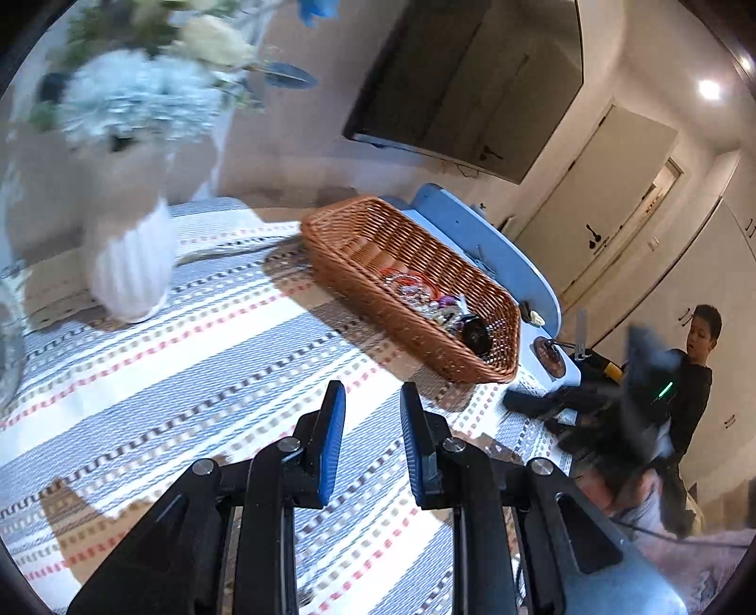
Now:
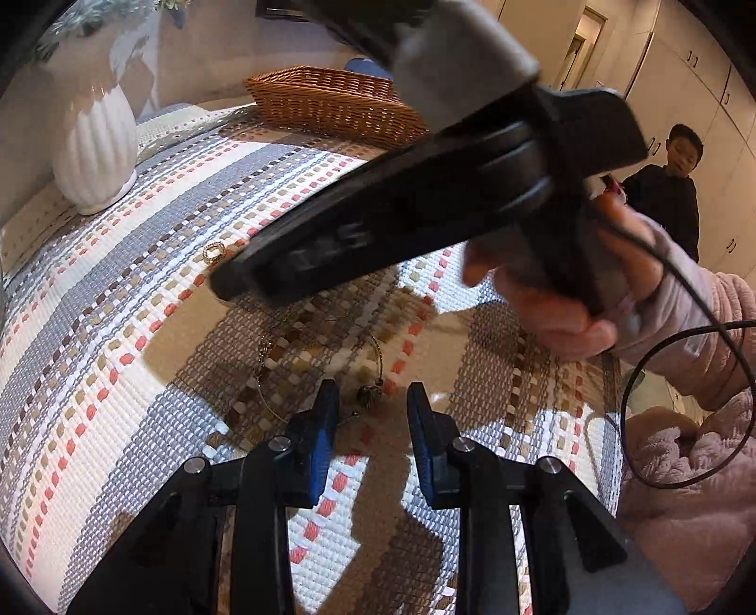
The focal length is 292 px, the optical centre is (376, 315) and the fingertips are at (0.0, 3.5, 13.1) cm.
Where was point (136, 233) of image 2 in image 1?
[157, 389]
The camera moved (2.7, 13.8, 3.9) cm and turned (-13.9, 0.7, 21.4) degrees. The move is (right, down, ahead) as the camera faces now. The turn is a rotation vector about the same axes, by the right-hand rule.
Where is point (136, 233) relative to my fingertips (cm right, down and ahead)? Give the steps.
In image 1: (157, 389)
Lens distortion: too large to triangulate
Depth ≈ 15.6 cm
Right of the camera ≈ -18.0 cm
Down from the camera ≈ -6.1 cm
From the fingertips = (right, down, depth) − fingertips = (-18.0, -6.1, 15.6) − (0.0, 3.5, 13.1) = (-18.0, -9.6, 2.5) cm
Between the fingers? no
